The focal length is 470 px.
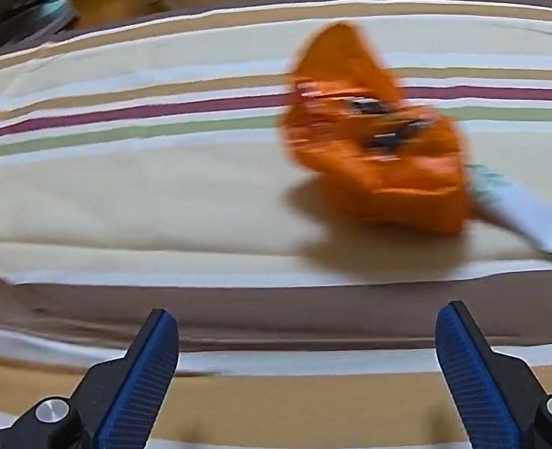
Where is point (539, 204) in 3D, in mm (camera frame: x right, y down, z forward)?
(104, -7, 164)

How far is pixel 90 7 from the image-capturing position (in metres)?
2.180

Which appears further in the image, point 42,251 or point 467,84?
point 467,84

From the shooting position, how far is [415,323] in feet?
0.483

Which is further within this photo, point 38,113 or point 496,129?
point 38,113

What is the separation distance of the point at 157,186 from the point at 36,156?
0.090 meters

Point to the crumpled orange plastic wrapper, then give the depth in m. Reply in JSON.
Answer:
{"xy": [376, 160], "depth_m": 0.156}

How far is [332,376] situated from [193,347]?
47mm

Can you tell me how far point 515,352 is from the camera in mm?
134

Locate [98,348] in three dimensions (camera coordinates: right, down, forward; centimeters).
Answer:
(-6.4, 4.4, 15.4)

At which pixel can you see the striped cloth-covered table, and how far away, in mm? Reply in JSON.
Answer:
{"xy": [148, 183], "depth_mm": 209}

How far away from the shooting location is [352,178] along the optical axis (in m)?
0.149

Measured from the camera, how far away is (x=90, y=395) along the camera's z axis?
83 mm

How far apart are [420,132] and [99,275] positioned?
5.23 inches

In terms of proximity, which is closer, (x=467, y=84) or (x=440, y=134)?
(x=440, y=134)

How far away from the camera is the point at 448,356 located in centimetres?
10.4

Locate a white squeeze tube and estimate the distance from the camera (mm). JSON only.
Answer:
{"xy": [528, 217], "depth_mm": 160}

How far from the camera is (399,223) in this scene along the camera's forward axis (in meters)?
0.175

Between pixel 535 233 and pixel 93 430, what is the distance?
158 millimetres

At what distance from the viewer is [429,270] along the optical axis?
0.523 feet
